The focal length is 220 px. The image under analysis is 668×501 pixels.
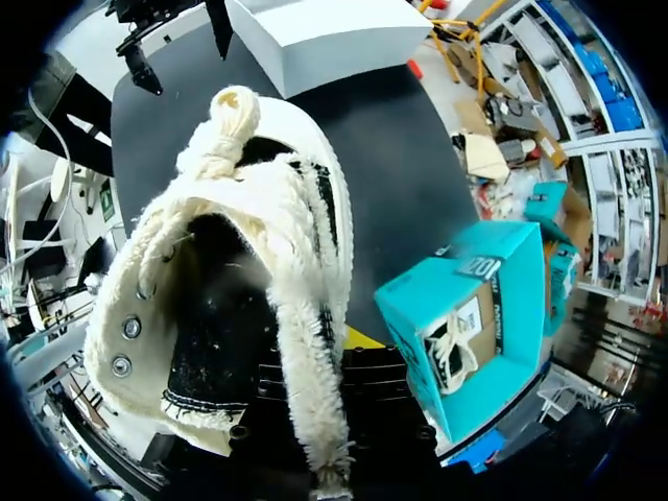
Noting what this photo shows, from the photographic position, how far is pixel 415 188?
37.4 cm

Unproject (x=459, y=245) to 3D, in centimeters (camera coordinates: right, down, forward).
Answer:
(22.3, -0.4, 35.4)

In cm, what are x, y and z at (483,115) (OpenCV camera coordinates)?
(106.1, -95.4, 110.3)

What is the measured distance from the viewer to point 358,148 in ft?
1.150

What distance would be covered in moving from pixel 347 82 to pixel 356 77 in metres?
0.026

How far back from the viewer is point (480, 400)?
13.85 inches

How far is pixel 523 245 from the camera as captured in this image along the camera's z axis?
30.2cm

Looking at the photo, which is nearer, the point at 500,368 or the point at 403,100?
the point at 403,100

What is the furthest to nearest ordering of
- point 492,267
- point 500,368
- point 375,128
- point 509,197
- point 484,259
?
point 509,197
point 500,368
point 375,128
point 484,259
point 492,267

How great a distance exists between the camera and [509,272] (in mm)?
353

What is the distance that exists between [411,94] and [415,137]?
0.106 meters

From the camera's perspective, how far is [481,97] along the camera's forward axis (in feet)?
3.742

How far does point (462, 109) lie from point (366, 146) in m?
1.408

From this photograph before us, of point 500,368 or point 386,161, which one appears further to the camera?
point 500,368

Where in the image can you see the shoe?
(241,283)

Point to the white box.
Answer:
[314,36]

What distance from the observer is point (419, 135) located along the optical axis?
367 mm

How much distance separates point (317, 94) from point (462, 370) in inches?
23.22

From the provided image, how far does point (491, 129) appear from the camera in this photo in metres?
1.108

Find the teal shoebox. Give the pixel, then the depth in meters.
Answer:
(470, 314), 0.419 meters
